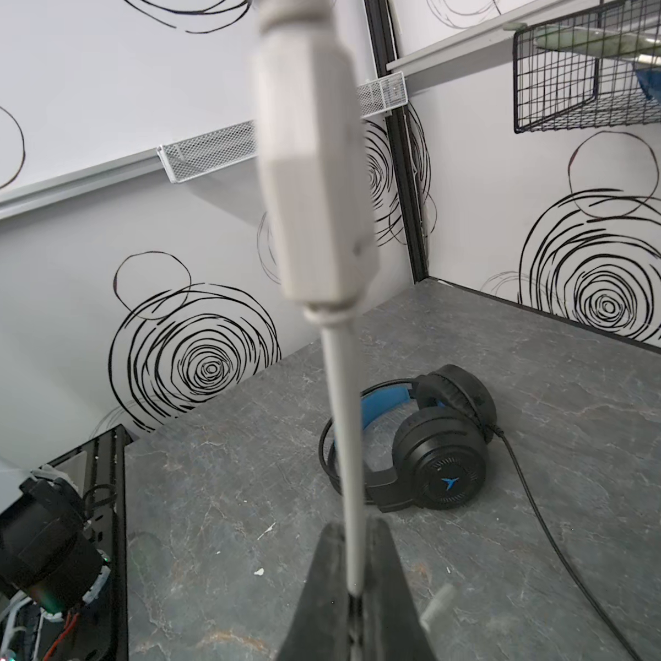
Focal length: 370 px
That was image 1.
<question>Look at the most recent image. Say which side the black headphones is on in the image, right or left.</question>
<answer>right</answer>
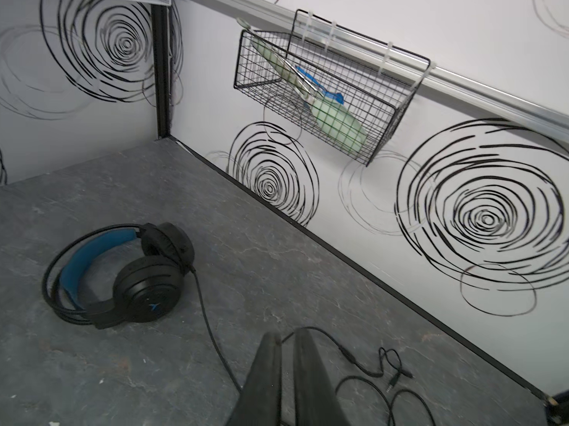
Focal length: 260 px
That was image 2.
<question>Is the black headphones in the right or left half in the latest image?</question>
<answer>left</answer>
